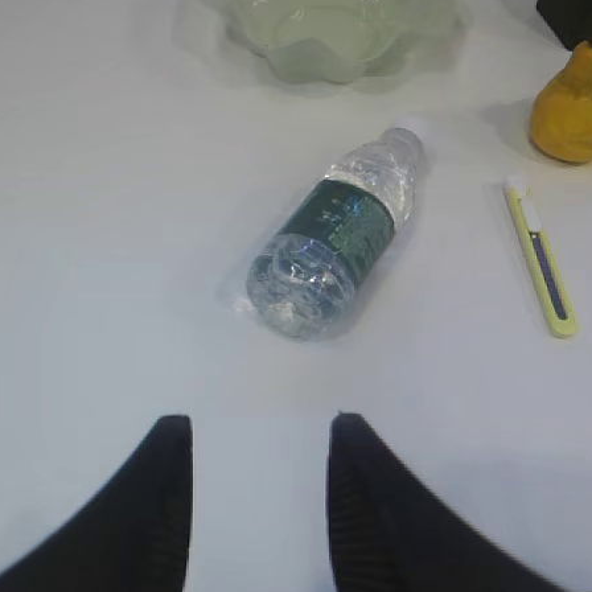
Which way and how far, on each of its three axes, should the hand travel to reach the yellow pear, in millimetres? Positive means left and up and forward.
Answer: [-223, 28, 354]
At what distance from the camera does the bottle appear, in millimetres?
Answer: 356
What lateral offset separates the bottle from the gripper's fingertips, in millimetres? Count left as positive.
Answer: -29
